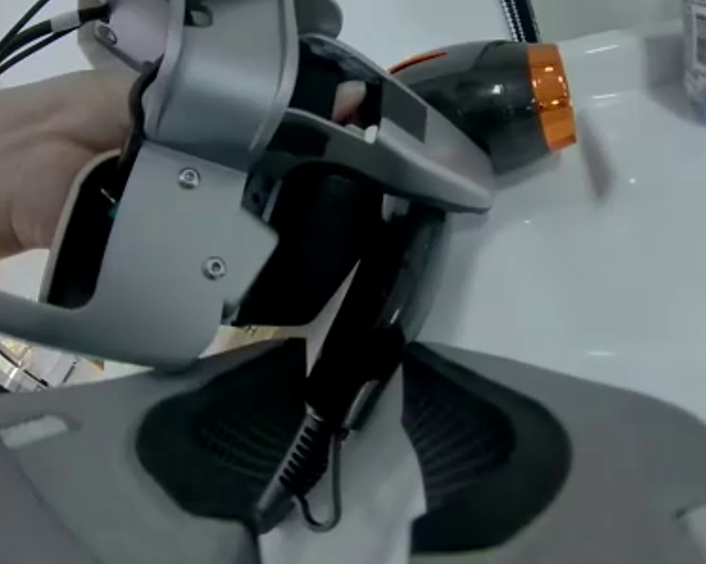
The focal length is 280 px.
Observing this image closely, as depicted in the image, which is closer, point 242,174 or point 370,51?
point 242,174

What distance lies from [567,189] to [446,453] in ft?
0.499

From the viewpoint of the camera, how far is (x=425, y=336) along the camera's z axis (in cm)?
14.5

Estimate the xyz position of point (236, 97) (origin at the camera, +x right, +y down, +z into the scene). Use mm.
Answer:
(-32, -48, 61)

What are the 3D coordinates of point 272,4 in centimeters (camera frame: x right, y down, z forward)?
(-2.7, -8.9, 6.3)

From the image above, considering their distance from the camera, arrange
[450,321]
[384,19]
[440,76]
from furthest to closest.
[384,19], [450,321], [440,76]

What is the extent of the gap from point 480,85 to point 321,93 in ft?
0.230

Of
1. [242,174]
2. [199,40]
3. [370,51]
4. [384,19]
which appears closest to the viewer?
[199,40]

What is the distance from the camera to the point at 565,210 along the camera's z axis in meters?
0.136

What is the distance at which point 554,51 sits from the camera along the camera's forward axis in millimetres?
88

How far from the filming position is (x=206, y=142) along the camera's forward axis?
2.69 inches

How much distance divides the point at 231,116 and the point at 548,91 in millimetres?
128

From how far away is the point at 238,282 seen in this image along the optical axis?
0.088 m

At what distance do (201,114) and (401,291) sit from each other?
91 mm

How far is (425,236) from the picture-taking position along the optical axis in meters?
0.118

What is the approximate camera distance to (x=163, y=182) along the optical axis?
0.068 meters

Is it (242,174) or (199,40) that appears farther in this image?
(242,174)

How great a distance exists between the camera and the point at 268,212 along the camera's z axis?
0.392 feet

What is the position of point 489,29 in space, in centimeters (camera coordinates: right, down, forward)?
(10.6, -17.9, 14.5)

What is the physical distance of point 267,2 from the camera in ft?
0.203

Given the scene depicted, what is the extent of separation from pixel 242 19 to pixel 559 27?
0.367 m
